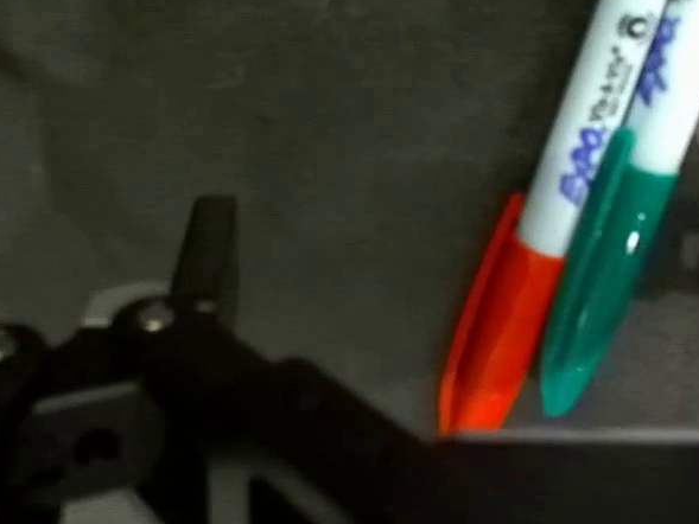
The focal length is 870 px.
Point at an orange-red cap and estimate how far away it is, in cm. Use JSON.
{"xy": [509, 299], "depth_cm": 15.7}
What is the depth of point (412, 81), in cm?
16.0
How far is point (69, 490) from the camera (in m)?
0.11
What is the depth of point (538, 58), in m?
0.15
